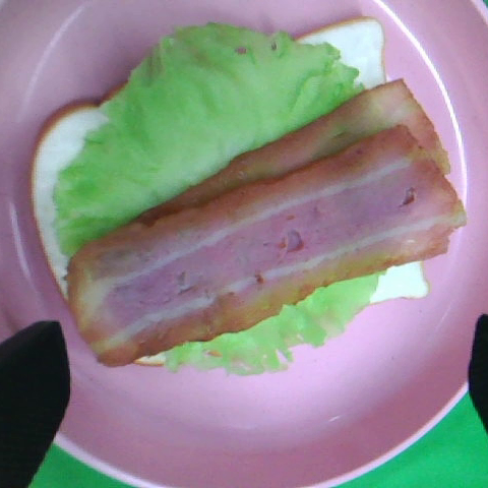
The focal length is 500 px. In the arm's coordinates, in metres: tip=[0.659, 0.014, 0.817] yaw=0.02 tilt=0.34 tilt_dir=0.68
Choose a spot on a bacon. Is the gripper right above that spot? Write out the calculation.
Bacon: pixel (197, 275)
Spot straight below the gripper: (226, 293)
Error right in the picture ≈ -0.010 m
Error up in the picture ≈ 0.006 m
Picture right, in the arm's axes = (cos(yaw), sin(yaw)) = (cos(0.02), sin(0.02)) = (1.000, 0.020)
Picture up, in the arm's axes = (-sin(yaw), cos(yaw)) = (-0.020, 1.000)
Move = error right × picture right + error up × picture up = -0.010 × (1.000, 0.020) + 0.006 × (-0.020, 1.000) = (-0.010, 0.006) m
Goal = tip + move = (0.659, 0.014) + (-0.010, 0.006) = (0.649, 0.020) m
Distance to move = √((-0.010)² + 0.006²) = 0.012 m
Lined up (within 0.02 m)? 0.012 < 0.02, so yes
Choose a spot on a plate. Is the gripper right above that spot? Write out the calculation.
Plate: pixel (356, 399)
Spot straight below the gripper: (226, 293)
Error right in the picture ≈ 0.060 m
Error up in the picture ≈ -0.055 m
Picture right, in the arm's axes = (cos(yaw), sin(yaw)) = (cos(0.02), sin(0.02)) = (1.000, 0.020)
Picture up, in the arm's axes = (-sin(yaw), cos(yaw)) = (-0.020, 1.000)
Move = error right × picture right + error up × picture up = 0.060 × (1.000, 0.020) + (-0.055) × (-0.020, 1.000) = (0.061, -0.054) m
Goal = tip + move = (0.659, 0.014) + (0.061, -0.054) = (0.720, -0.040) m
Distance to move = √(0.061² + (-0.054)²) = 0.081 m
Lined up (within 0.02 m)? 0.081 ≥ 0.02, so no
